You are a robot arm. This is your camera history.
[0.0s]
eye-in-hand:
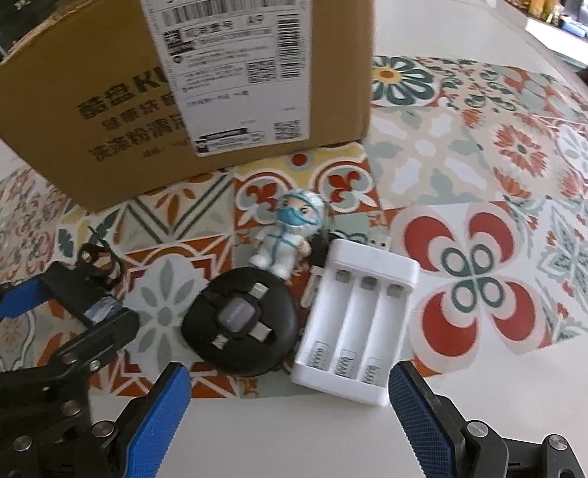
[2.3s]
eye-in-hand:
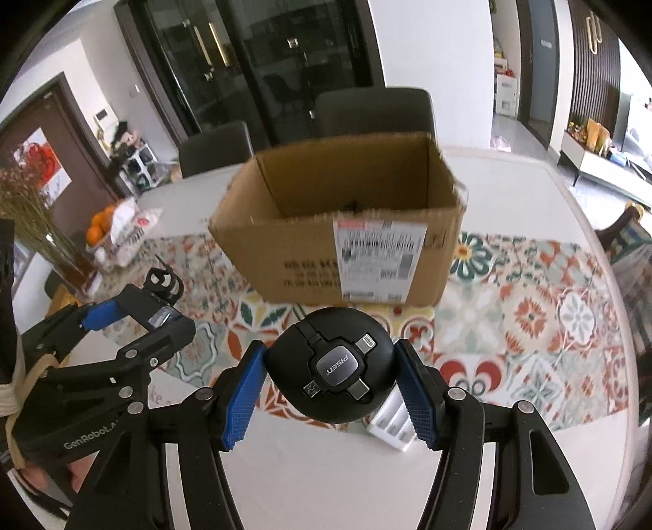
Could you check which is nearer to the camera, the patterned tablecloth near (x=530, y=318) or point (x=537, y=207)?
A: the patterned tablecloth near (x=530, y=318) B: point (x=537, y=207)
A
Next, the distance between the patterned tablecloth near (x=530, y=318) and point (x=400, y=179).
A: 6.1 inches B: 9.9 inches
B
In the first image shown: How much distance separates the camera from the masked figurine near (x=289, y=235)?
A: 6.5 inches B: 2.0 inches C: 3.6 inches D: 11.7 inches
A
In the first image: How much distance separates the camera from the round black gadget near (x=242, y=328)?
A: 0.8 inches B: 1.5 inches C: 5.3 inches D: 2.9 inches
C
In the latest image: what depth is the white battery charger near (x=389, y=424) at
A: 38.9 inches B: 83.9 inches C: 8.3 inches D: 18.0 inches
C
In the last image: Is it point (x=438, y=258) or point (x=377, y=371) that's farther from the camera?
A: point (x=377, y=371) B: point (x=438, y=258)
B
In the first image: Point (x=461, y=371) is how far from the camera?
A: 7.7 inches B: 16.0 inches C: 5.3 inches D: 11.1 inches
C
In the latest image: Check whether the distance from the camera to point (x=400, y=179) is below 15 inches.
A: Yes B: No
A
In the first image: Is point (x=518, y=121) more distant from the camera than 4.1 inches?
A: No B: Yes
B
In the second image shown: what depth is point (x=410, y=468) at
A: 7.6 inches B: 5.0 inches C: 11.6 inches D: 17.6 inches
A
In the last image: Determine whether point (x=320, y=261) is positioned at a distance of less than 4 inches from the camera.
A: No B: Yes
A
